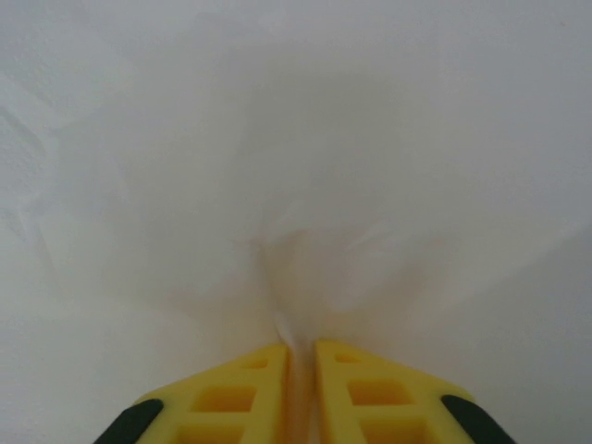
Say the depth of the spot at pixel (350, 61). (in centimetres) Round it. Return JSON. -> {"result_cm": 9}
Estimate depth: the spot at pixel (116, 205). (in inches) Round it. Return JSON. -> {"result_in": 3}
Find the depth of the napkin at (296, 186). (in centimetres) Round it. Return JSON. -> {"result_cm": 8}
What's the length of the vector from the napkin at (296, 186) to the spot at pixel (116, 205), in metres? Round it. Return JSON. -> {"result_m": 0.04}
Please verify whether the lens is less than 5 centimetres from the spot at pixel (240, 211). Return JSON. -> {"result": false}
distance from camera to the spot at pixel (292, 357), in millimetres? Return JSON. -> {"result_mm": 88}
